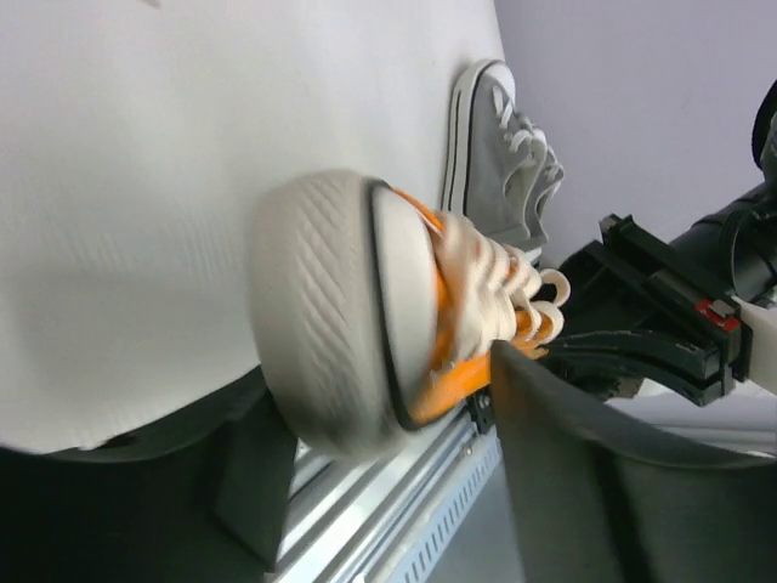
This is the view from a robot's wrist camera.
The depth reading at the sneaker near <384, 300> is 10.4 cm.
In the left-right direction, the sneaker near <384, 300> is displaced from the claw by 0.3 cm left.
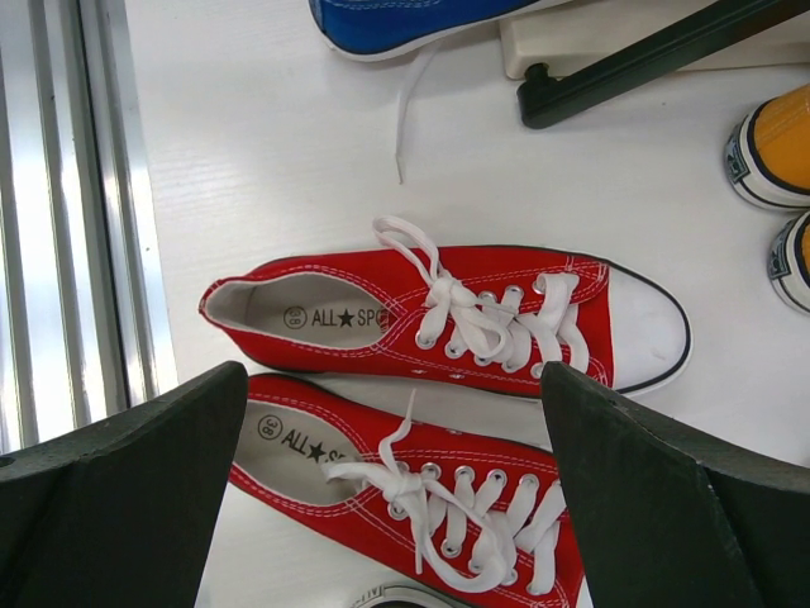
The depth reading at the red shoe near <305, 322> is 27.7 cm.
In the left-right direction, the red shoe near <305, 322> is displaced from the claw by 5.1 cm left.
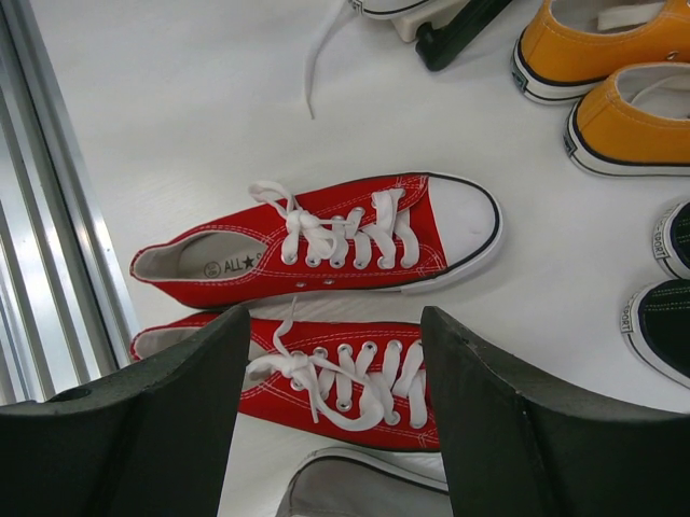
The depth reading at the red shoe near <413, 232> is 27.9 cm.
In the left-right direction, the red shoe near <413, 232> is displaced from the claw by 4.9 cm right.
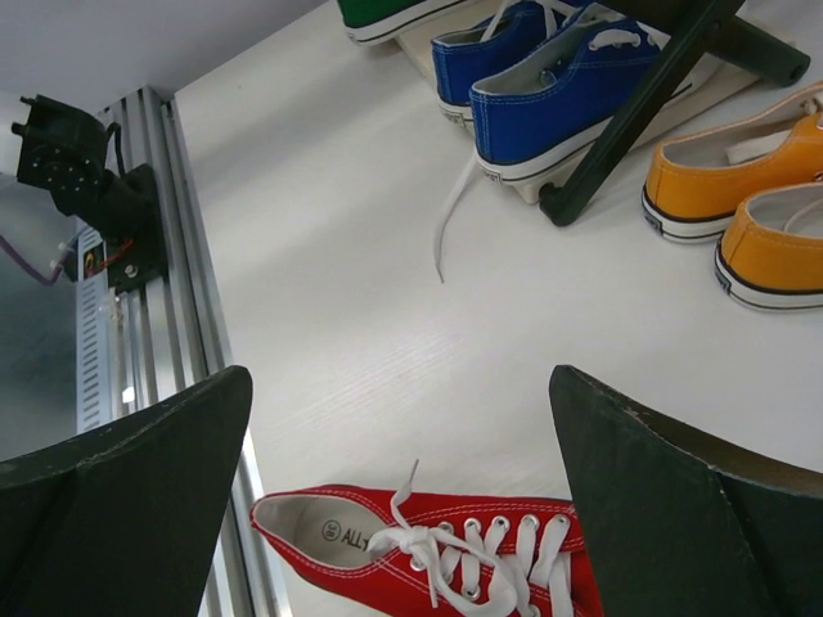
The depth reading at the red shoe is 32.9 cm.
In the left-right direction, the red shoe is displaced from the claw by 3.8 cm left.
